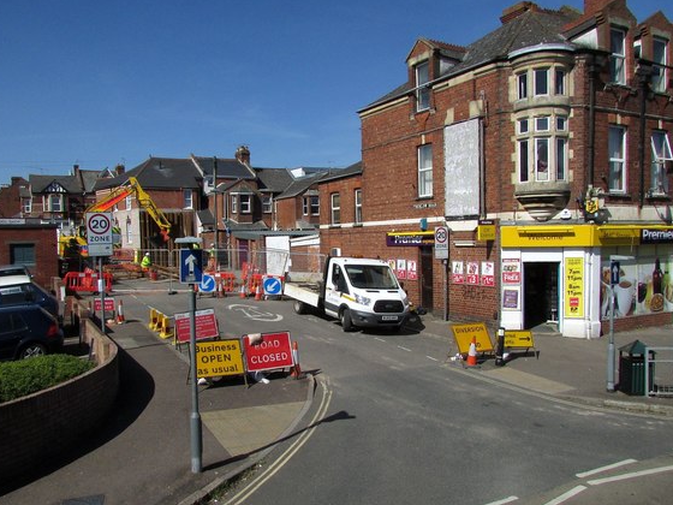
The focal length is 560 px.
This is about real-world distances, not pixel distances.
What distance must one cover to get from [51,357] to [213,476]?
14.2 ft

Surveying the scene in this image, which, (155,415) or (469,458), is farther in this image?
(155,415)

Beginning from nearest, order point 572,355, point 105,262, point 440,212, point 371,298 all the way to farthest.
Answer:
point 572,355 → point 371,298 → point 440,212 → point 105,262

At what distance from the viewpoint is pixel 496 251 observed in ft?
61.4

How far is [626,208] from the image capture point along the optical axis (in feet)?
60.4

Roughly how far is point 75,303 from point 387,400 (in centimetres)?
1393

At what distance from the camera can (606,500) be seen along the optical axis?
21.3 feet

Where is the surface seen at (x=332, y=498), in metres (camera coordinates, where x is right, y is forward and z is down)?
(-0.05, 6.87, 3.02)

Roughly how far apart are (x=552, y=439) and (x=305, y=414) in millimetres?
4263

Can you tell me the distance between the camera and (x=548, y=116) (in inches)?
685

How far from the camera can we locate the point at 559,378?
12748mm

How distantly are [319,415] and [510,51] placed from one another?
45.5 feet

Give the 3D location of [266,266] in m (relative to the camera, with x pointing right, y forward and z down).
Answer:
(-4.28, 34.28, 0.85)

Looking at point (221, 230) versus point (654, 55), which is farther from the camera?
point (221, 230)

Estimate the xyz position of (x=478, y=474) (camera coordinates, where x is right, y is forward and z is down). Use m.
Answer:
(1.91, 7.43, 2.97)

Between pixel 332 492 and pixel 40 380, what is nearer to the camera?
pixel 332 492

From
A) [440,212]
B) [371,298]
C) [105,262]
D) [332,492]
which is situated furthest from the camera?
[105,262]

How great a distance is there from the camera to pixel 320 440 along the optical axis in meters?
8.91

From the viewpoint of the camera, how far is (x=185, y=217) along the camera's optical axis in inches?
2153

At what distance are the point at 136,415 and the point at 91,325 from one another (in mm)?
6272

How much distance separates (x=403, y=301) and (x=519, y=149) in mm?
6196

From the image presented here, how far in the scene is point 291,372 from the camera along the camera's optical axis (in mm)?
12946

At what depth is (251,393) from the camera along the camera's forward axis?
11.6 m
